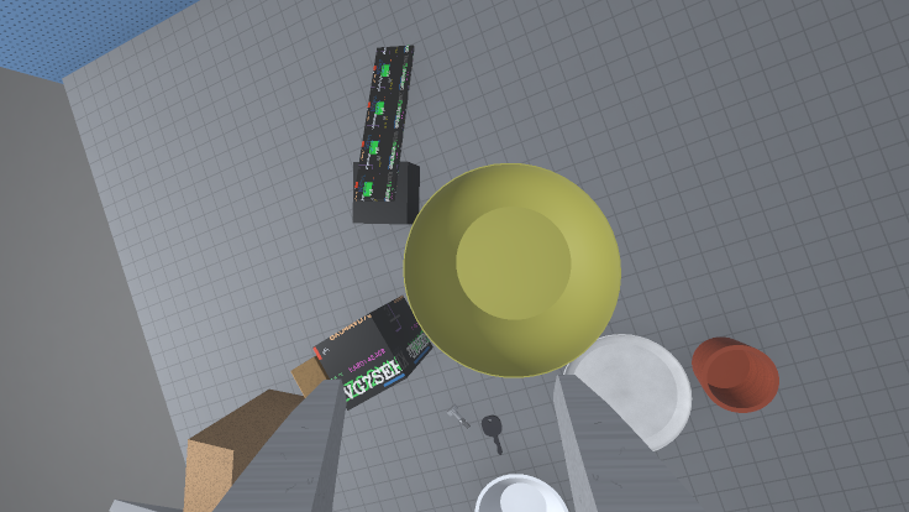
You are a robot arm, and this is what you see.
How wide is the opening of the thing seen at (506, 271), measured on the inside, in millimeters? 210mm.
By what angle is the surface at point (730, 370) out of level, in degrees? 0 deg.
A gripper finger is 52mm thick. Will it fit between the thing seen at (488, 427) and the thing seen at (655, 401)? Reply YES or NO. YES.
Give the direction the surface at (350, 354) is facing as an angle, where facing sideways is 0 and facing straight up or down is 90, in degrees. 90 deg.
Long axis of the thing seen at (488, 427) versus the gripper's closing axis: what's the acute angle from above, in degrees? 74 deg.
